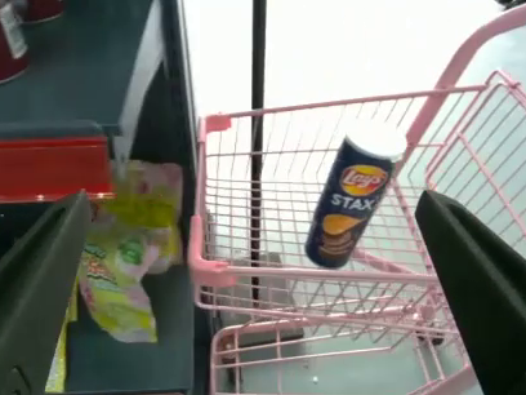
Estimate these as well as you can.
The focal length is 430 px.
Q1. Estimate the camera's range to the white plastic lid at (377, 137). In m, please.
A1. 0.460 meters

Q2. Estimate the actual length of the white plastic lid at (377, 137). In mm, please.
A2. 63 millimeters

